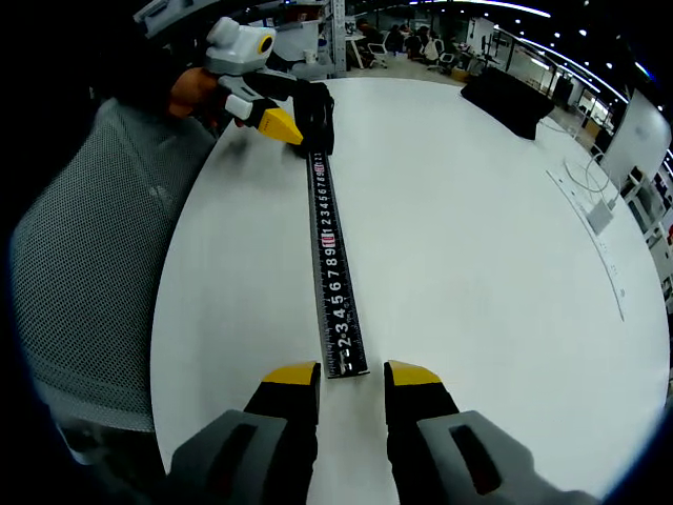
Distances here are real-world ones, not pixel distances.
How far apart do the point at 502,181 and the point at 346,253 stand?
23.8cm

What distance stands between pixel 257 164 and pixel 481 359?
0.315 m

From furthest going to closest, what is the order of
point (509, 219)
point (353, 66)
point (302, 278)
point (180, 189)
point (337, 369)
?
point (353, 66)
point (180, 189)
point (509, 219)
point (302, 278)
point (337, 369)

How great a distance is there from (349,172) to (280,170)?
82 millimetres

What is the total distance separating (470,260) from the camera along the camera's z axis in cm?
17.5

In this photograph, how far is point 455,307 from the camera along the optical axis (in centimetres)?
15.5

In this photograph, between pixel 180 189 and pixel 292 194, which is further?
pixel 180 189

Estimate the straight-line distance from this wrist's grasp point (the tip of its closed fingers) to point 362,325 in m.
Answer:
0.032

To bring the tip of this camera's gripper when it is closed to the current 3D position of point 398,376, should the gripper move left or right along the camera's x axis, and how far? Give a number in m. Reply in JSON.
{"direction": "right", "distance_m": 0.020}

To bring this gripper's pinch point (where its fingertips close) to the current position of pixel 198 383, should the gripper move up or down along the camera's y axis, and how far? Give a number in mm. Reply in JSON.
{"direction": "down", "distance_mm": 36}

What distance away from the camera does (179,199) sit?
0.805 feet

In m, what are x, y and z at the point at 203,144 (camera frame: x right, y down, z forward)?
(-0.242, -0.196, 0.291)

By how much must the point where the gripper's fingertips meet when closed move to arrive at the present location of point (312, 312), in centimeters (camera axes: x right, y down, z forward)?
(-2.7, -2.2, 3.3)

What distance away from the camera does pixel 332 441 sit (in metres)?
0.111

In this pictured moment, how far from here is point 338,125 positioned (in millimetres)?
297

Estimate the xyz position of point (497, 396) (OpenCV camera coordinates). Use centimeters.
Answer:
(11.6, 10.4, 11.6)

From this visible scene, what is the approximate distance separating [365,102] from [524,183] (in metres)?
0.313

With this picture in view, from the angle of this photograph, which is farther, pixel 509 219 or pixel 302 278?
pixel 509 219

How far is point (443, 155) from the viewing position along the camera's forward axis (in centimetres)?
25.5

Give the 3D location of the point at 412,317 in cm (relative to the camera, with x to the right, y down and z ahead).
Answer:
(4.9, 4.2, 15.4)

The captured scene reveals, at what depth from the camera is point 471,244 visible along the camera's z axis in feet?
0.600

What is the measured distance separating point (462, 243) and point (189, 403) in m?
0.272

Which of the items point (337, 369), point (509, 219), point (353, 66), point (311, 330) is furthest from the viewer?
point (353, 66)

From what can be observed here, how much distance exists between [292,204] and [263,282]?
0.085 meters

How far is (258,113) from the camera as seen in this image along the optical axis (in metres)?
0.177

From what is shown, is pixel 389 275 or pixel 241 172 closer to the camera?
pixel 389 275

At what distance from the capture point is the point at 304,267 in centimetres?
17.7
